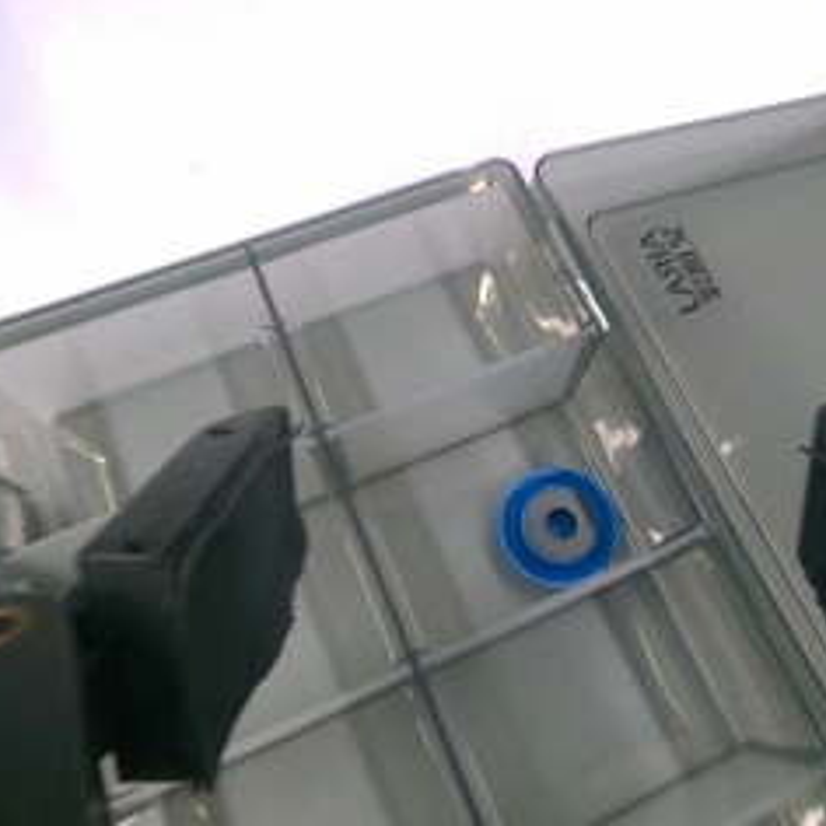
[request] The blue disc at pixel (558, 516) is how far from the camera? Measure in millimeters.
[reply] Approximately 190 mm.
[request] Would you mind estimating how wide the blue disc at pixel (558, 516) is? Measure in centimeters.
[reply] Approximately 2.8 cm.
